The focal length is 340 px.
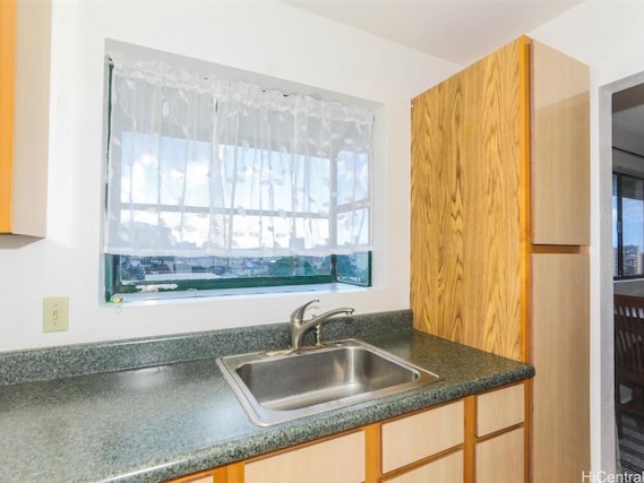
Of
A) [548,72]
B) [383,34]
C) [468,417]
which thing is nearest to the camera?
[468,417]

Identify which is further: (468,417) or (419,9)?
(419,9)

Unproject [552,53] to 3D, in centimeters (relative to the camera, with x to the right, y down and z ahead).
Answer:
(94, -76, 141)

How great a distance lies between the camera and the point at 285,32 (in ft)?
5.09

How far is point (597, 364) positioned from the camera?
5.10 feet

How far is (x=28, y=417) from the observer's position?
0.85 meters

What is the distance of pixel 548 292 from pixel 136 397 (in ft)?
5.03

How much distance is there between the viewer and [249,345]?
1.43 m

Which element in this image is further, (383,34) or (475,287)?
(383,34)

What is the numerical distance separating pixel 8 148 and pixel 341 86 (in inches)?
52.9

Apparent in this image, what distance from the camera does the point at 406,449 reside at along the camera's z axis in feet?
3.38

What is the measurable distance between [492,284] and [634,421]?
2411 mm

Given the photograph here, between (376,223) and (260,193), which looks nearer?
(260,193)

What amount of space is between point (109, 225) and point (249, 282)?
673mm

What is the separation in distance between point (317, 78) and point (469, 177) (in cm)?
84

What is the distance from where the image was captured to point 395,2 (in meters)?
1.55

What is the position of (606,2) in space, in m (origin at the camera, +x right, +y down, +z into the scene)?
(1.25, -1.05, 1.53)

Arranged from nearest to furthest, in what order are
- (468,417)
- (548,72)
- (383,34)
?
(468,417) < (548,72) < (383,34)

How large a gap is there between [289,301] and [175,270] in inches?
21.1

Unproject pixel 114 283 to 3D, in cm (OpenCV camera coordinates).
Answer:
(-87, 18, 139)

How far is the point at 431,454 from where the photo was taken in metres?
1.09

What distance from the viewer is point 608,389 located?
1557 millimetres

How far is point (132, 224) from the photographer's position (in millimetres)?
1307
